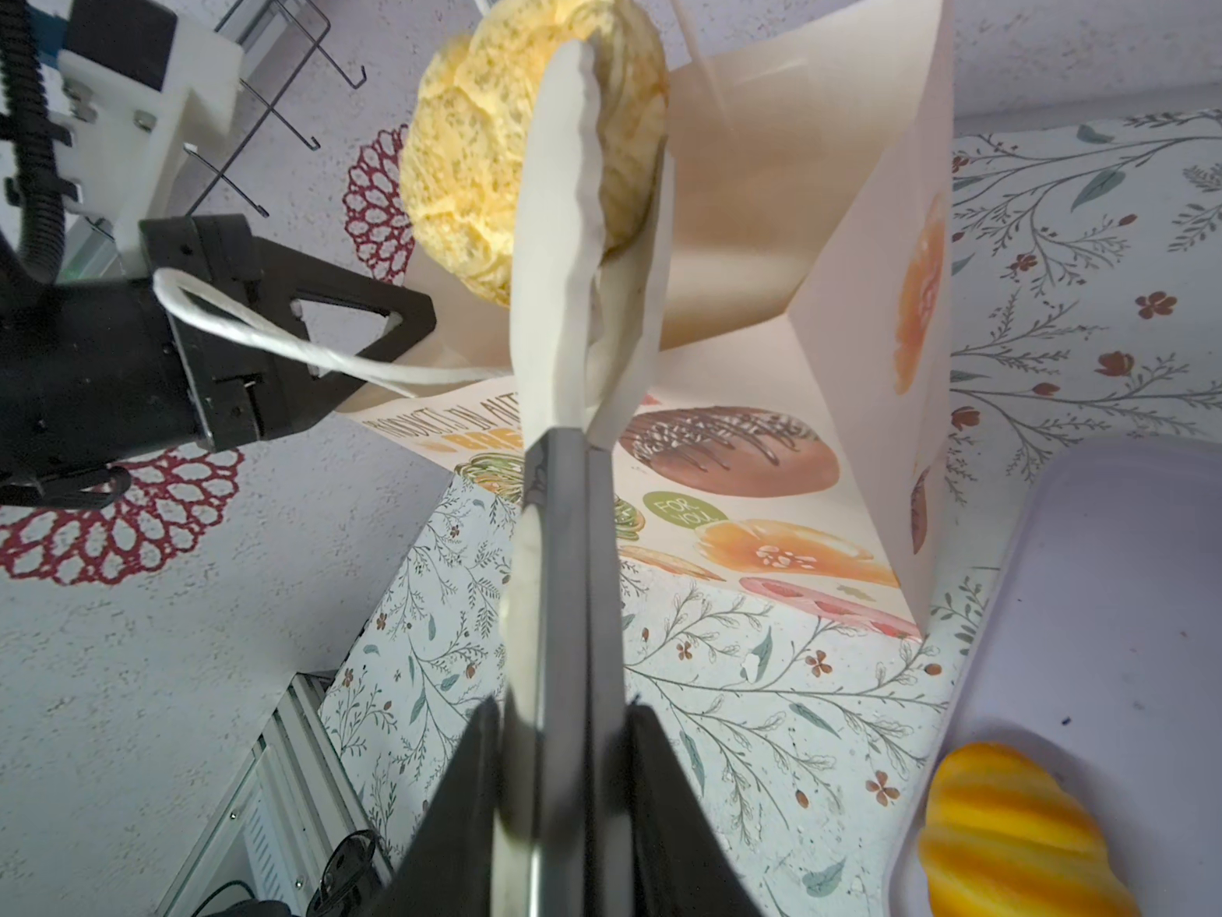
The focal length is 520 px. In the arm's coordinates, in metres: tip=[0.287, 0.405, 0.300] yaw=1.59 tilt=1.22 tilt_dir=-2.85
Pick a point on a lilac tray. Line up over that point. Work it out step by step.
Lilac tray: at (1145, 658)
Spot straight below the gripper: (880, 822)
Error right in the image ≈ 0.131 m
Error up in the image ≈ 0.051 m
Image right, in the arm's axes = (cos(yaw), sin(yaw)) = (cos(1.59), sin(1.59)) = (-0.019, 1.000)
Image up, in the arm's axes = (-sin(yaw), cos(yaw)) = (-1.000, -0.019)
Move = error right * image right + error up * image up = 0.131 * (-0.019, 1.000) + 0.051 * (-1.000, -0.019) = (-0.053, 0.130) m
Target = tip + move = (0.287, 0.405) + (-0.053, 0.130) = (0.234, 0.535) m
Distance to move = sqrt((-0.053)^2 + 0.130^2) = 0.140 m
Already lined up (within 0.02 m)? 0.140 >= 0.02, so no
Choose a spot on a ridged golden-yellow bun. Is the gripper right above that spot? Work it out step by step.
Ridged golden-yellow bun: at (1010, 841)
Spot straight below the gripper: (880, 822)
Error right in the image ≈ 0.053 m
Error up in the image ≈ -0.010 m
Image right, in the arm's axes = (cos(yaw), sin(yaw)) = (cos(1.59), sin(1.59)) = (-0.019, 1.000)
Image up, in the arm's axes = (-sin(yaw), cos(yaw)) = (-1.000, -0.019)
Move = error right * image right + error up * image up = 0.053 * (-0.019, 1.000) + (-0.010) * (-1.000, -0.019) = (0.009, 0.053) m
Target = tip + move = (0.287, 0.405) + (0.009, 0.053) = (0.296, 0.458) m
Distance to move = sqrt(0.009^2 + 0.053^2) = 0.054 m
Lined up (within 0.02 m)? 0.054 >= 0.02, so no
